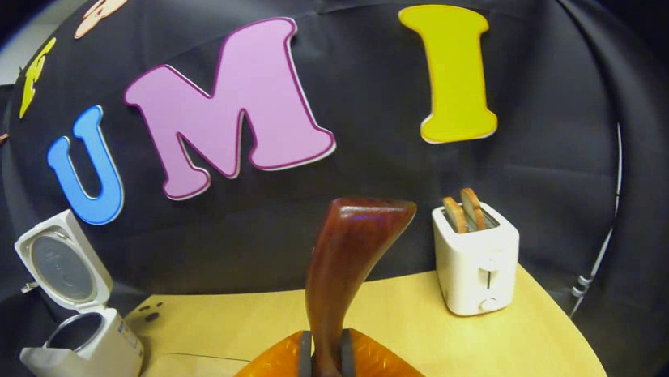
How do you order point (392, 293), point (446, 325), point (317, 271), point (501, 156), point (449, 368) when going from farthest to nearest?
point (392, 293) > point (501, 156) > point (446, 325) > point (449, 368) > point (317, 271)

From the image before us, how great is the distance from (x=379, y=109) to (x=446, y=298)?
15.36 inches

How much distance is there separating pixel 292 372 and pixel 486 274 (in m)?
0.35

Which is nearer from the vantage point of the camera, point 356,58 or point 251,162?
point 356,58

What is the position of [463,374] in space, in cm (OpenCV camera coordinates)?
(18.9, 28.1, 23.6)

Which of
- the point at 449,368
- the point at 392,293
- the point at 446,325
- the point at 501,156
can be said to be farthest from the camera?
the point at 392,293

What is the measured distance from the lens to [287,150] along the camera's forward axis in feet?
1.44

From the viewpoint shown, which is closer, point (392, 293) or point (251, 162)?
point (251, 162)

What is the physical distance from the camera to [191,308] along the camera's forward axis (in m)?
0.58

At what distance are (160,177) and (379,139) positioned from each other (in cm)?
43.4

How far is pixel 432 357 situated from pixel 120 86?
0.81m

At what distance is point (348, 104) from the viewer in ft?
1.34

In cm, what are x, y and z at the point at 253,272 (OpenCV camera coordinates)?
(-19.5, 22.4, 56.8)

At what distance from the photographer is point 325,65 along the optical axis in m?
0.38

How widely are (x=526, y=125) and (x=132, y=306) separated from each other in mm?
1167

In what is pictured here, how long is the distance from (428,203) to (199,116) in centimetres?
47.0

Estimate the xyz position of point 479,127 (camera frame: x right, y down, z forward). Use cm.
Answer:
(27.1, -13.7, 42.3)

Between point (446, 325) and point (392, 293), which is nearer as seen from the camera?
point (446, 325)

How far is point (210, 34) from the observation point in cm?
34.5

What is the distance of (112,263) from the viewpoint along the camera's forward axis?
516 mm

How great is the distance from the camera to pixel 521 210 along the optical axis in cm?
45.2

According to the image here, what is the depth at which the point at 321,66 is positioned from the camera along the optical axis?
0.38 m

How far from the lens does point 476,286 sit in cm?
33.1
